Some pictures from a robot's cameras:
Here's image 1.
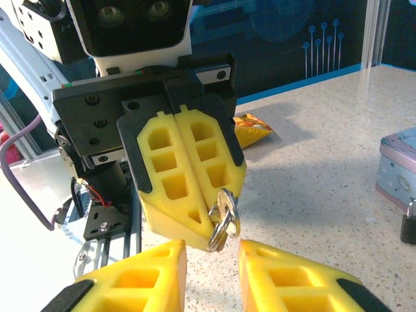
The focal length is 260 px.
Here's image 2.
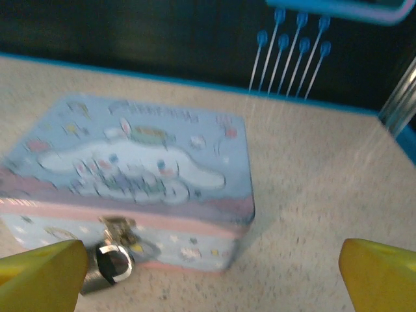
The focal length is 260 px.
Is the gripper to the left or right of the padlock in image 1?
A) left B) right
A
